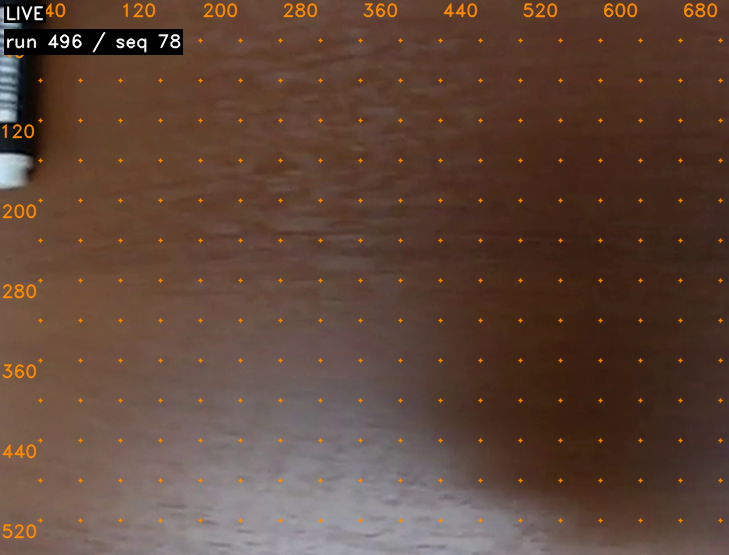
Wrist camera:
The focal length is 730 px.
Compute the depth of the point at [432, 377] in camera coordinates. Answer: ~0.14m
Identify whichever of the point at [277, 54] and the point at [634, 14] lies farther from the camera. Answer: The point at [277, 54]
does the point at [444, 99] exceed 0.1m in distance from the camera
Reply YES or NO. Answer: YES
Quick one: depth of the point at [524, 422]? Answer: ~0.14m
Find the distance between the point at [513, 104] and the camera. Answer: ~0.14m
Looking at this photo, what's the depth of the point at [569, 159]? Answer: ~0.13m
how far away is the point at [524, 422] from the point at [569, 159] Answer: ~0.05m
